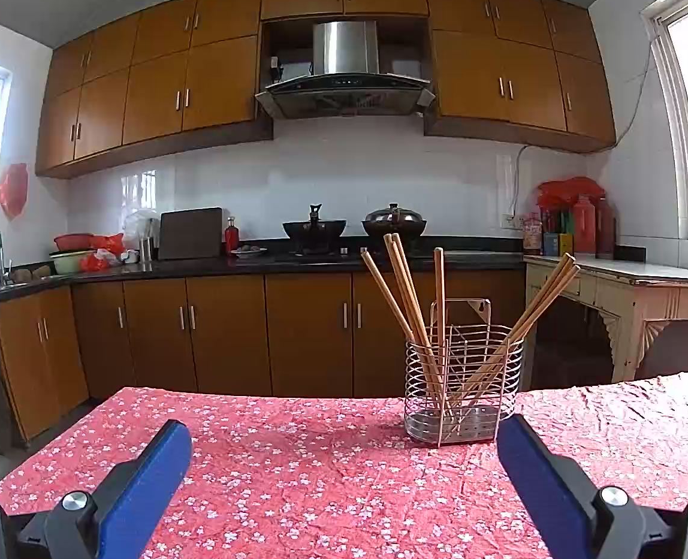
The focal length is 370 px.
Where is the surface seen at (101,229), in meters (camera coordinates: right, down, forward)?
(-1.703, -0.395, 2.194)

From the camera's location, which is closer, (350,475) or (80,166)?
(350,475)

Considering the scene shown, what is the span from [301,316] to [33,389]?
141.0 cm

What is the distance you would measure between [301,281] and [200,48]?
145.9cm

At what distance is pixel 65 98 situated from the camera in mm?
1717

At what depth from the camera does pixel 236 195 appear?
2.136 metres

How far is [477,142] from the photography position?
80.59 inches

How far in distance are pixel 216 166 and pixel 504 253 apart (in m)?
1.804

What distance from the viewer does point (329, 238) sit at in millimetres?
1790

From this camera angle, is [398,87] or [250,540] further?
[398,87]

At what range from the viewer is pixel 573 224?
5.811 feet

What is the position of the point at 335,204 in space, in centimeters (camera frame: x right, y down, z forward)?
(-4.7, -43.5, 211.8)

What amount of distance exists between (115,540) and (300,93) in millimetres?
1880

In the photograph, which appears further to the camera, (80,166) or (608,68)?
(80,166)

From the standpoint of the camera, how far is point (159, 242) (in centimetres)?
209.4

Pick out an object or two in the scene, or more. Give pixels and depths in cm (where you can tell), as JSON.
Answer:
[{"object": "red floral tablecloth", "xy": [323, 525], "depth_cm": 27.9}, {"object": "wire utensil holder", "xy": [461, 387]}]

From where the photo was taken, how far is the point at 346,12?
1.628m

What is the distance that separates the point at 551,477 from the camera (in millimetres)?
72
